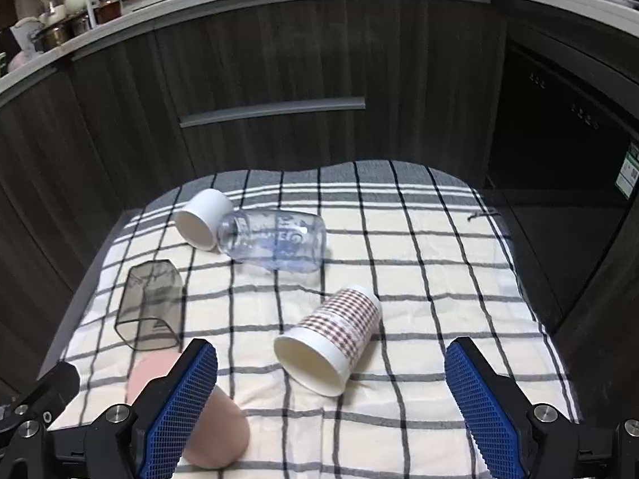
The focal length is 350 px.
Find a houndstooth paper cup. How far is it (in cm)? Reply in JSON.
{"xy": [320, 352], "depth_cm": 26.1}
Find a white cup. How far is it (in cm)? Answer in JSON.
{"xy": [199, 220], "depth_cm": 41.9}
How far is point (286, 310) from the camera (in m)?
0.378
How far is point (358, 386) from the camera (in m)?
0.306
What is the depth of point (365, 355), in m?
0.331
